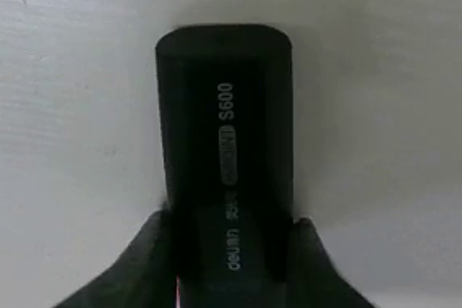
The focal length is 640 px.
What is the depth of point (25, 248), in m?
0.16
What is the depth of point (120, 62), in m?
0.12
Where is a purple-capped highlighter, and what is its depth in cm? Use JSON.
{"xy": [224, 75], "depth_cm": 10.9}
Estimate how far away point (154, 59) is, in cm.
12.1
